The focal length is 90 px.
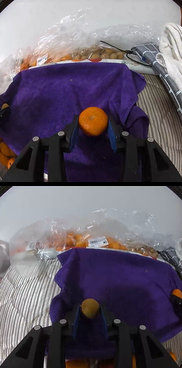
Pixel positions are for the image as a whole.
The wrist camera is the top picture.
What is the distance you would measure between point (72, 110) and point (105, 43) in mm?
218

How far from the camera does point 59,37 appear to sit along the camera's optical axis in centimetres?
24.8

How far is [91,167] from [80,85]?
0.492 ft

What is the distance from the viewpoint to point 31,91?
0.190 m

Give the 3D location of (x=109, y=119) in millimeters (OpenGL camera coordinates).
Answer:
(23, -37, -103)

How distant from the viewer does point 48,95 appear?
0.173 meters

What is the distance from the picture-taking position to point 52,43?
256mm

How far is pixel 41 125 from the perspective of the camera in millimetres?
127

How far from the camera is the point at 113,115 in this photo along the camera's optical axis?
124 millimetres

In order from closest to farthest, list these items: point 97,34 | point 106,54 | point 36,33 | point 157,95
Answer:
point 157,95 < point 97,34 < point 106,54 < point 36,33

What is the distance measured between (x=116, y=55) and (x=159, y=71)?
0.441 feet

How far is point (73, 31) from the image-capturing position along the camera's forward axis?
22.9 centimetres

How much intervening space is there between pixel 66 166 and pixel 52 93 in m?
0.147

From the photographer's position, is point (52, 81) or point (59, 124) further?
point (52, 81)

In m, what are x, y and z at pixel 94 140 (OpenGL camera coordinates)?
(0.005, -0.069, -0.105)

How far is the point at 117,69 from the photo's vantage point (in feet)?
0.539

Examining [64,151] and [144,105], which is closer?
[64,151]
